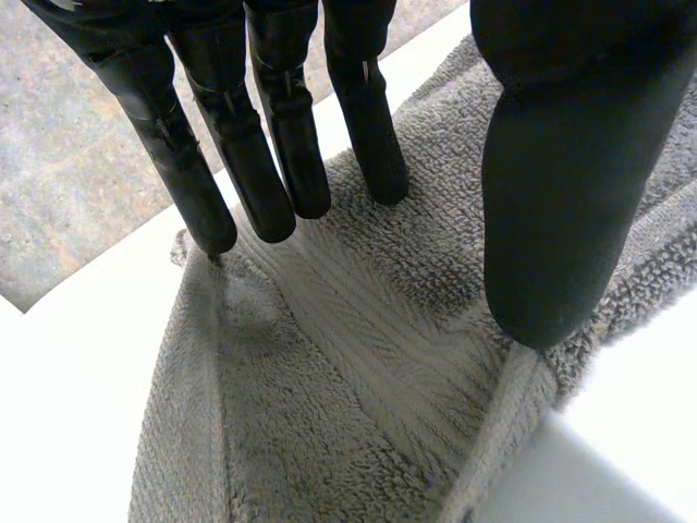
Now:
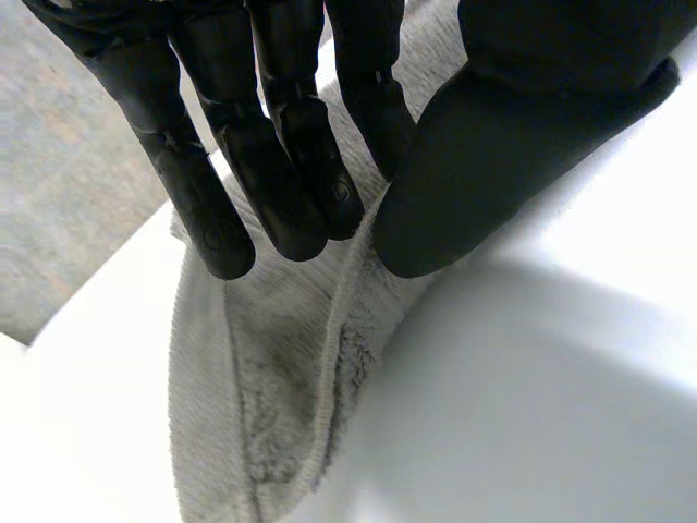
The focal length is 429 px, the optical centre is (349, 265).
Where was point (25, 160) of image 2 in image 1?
[58, 130]
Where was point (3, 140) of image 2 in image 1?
[41, 107]
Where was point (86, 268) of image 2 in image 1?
[96, 245]
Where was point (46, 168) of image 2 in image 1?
[76, 141]
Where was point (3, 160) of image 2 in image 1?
[37, 127]
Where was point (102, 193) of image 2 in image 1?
[127, 174]
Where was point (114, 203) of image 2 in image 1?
[137, 186]
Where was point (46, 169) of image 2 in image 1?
[76, 142]
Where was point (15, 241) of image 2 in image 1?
[33, 207]
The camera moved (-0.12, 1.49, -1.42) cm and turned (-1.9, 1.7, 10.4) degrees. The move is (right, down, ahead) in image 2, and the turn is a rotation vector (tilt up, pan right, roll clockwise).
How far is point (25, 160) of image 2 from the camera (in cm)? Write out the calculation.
In image 1: (58, 130)
Lens distortion: small
Corrected for the turn = (58, 130) rotated by (1.9, -1.7, -10.4) degrees = (15, 169)
Shift in x = 15 - 25 = -10 px
Pixels from centre = 15 - 349 = -334 px
Depth = (focal length * move right - pixels from centre * move ahead) / shift = (429 * (-0.12) - (-334) * (-1.42)) / (-10) = (-51.48 - 474.28) / (-10) = -525.76 / (-10) = 52.6 cm
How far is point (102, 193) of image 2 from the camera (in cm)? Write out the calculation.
In image 1: (127, 174)
Lens distortion: small
Corrected for the turn = (127, 174) rotated by (1.9, -1.7, -10.4) degrees = (95, 201)
Shift in y = 201 - 193 = 8 px, too small to triangulate
Estimated depth ~ 58.3 cm
